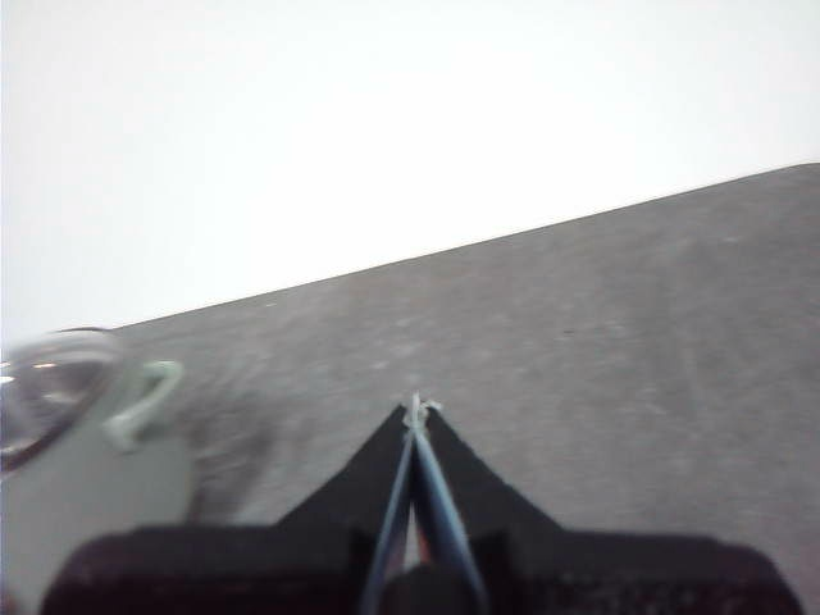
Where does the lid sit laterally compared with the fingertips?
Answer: To line the gripper up with the lid, it needs to move 0.281 meters to the left.
